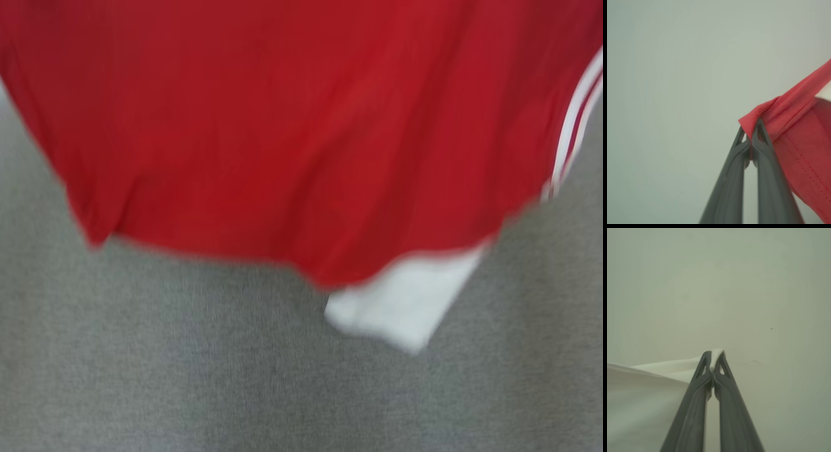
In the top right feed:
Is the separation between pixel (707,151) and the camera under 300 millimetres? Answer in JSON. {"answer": false}
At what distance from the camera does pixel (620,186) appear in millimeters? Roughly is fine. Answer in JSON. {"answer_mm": 444}
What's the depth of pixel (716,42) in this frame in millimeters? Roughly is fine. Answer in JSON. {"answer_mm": 409}
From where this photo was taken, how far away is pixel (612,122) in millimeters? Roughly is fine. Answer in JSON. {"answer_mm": 439}
